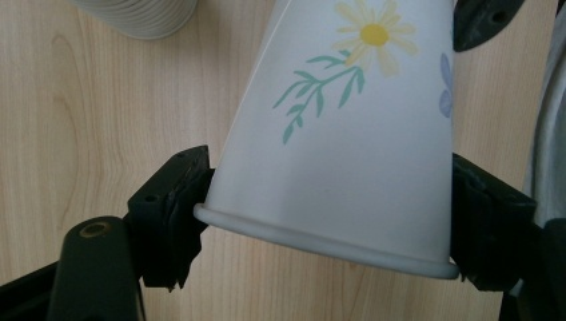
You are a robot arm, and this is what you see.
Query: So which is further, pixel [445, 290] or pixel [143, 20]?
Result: Pixel [445, 290]
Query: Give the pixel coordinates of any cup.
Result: [346, 134]
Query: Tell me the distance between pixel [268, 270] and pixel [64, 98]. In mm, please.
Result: 195 millimeters
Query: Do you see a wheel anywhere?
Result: No
